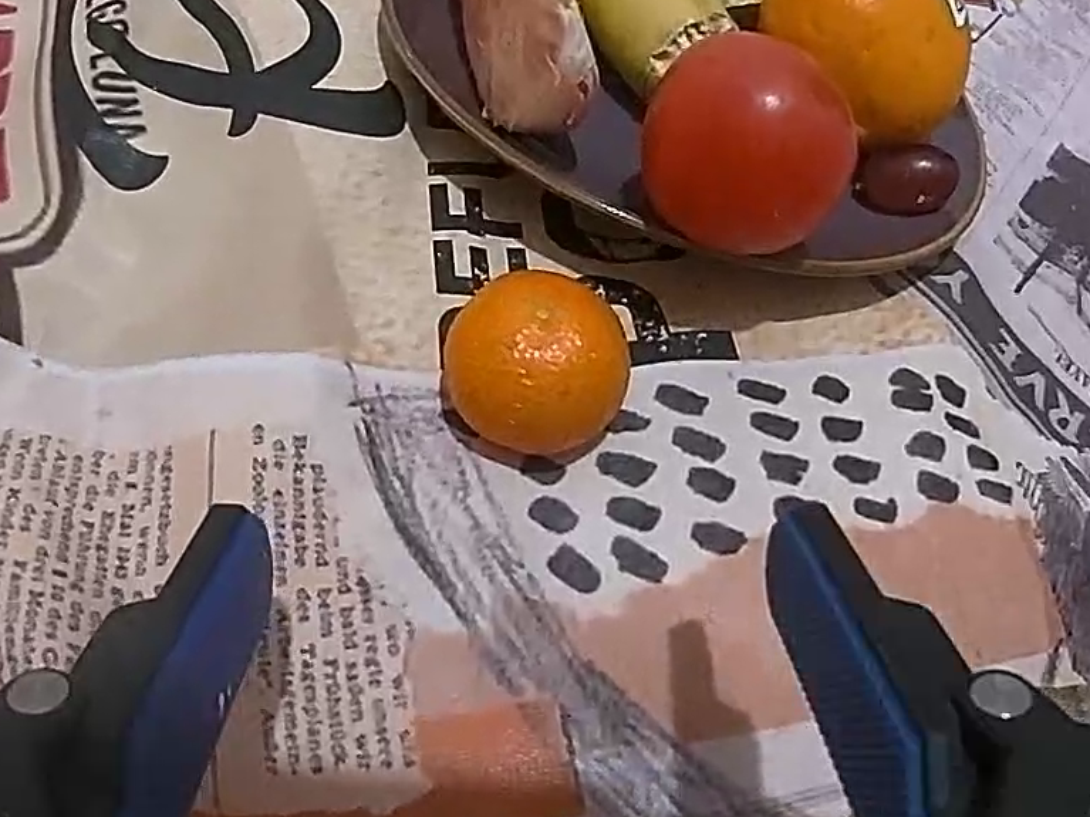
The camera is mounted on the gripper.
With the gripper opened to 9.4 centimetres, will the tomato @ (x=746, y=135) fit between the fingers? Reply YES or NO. YES.
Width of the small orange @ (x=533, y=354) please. About 3.6 centimetres.
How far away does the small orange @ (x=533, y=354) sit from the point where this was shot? About 16.6 centimetres.
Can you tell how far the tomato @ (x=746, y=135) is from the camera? About 16.9 centimetres.
